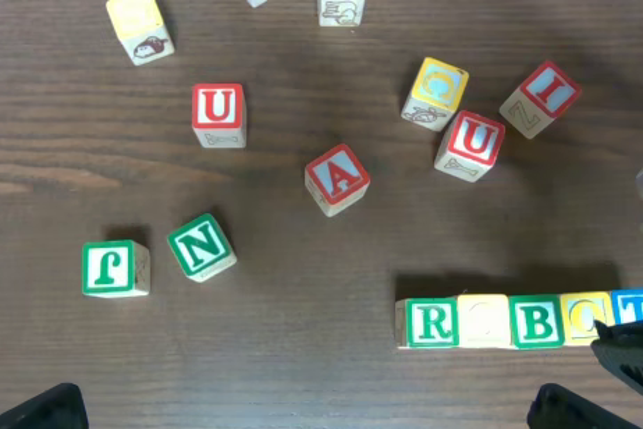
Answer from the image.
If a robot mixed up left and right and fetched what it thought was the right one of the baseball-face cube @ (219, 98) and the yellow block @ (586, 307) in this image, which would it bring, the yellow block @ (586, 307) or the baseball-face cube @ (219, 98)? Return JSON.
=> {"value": "the baseball-face cube"}
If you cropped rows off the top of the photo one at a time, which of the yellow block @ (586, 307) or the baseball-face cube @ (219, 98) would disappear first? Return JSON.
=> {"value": "the baseball-face cube"}
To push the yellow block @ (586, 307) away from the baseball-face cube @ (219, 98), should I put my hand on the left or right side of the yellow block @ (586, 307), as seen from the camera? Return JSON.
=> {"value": "left"}
